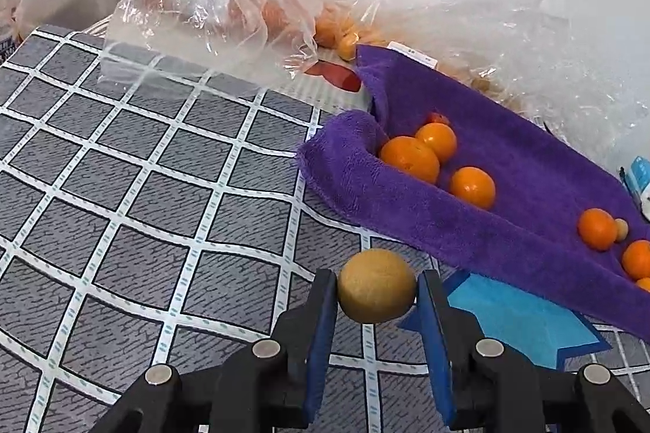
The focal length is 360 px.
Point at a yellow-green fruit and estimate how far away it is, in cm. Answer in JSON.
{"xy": [376, 285], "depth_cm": 11.0}
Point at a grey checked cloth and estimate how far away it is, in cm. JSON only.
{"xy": [96, 232], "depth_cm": 12.5}
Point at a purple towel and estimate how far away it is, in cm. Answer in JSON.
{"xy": [523, 243], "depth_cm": 19.9}
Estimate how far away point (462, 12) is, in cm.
39.6
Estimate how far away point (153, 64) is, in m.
0.21
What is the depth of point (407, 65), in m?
0.34
